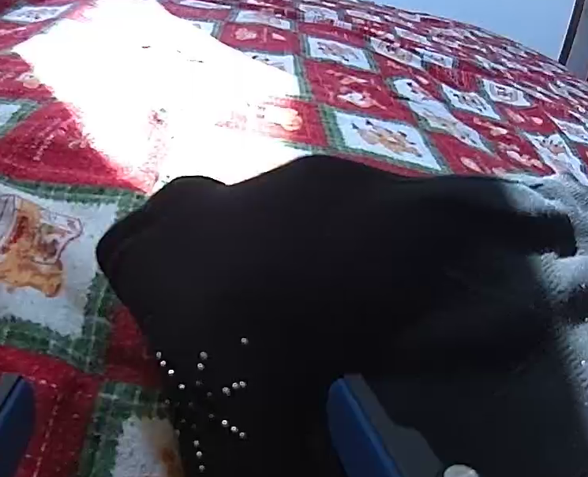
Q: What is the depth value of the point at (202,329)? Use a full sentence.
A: Along the camera's viewing axis, the point at (202,329) is 129mm out.
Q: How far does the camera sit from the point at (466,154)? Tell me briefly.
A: The scene depth at the point at (466,154) is 350mm.
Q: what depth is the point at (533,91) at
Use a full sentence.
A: In camera coordinates, the point at (533,91) has a depth of 718mm.
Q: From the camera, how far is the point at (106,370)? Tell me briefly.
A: The point at (106,370) lies at roughly 140mm from the camera.
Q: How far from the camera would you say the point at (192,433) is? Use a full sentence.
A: Looking through the camera, the point at (192,433) is about 113mm away.
